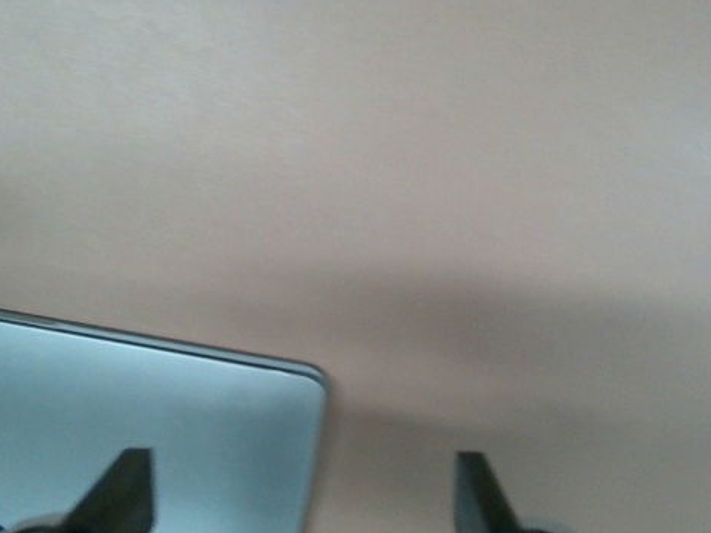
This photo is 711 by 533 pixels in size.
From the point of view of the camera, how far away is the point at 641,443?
293 millimetres

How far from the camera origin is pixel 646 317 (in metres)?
0.28

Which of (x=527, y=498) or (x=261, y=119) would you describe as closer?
(x=261, y=119)

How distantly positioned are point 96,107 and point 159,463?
6.54 inches

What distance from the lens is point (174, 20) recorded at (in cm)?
25.6

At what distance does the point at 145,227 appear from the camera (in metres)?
0.27

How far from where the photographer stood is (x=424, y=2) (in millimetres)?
259

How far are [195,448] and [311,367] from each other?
0.07 metres

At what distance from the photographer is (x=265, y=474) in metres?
0.28

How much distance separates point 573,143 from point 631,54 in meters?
0.05

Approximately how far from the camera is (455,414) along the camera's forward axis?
0.29 m

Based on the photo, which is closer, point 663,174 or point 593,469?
point 663,174

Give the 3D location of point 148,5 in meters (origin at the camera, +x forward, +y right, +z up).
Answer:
(0.255, -0.091, 0.115)

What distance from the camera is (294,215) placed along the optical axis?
0.886ft

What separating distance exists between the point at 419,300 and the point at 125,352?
137mm

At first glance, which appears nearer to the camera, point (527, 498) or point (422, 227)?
point (422, 227)

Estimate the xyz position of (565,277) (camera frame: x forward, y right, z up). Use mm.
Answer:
(279, 99, -5)
